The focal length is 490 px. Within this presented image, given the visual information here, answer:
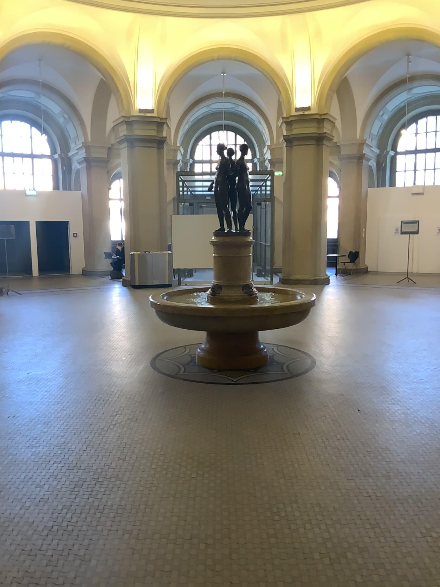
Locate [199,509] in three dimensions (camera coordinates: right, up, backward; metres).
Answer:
(-0.11, -1.24, -2.71)

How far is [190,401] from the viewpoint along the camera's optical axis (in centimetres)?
442

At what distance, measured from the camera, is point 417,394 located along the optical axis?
4.47 m

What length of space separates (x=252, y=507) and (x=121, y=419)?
161cm

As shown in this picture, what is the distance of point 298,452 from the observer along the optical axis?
11.2 ft

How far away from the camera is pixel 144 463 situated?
325 cm

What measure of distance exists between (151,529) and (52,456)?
1150mm

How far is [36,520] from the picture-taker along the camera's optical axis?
2.61m

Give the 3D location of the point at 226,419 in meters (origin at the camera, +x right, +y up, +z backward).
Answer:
(0.06, -1.09, -4.00)

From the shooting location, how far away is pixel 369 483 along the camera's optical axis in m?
2.97

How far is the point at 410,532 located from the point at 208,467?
1.26 metres

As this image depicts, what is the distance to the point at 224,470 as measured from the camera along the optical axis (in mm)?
3150

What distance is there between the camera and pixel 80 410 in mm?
4195

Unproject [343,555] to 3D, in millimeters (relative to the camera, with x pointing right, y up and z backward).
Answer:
(598, -1284, -2330)

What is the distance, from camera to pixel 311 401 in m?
4.39
